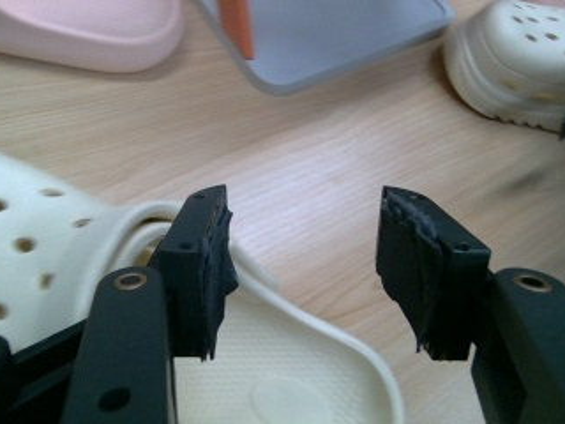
(1) Is point (239, 394) further back in the scene than point (424, 225)?
Solution: Yes.
(2) Between point (154, 99) and point (290, 129), how far is it? Measure in cm. Leave out the unit.
Solution: 9.9
(3) So how far away from us is point (290, 129) in this picture? Measure in cm. Leave out the unit.
Solution: 28.6
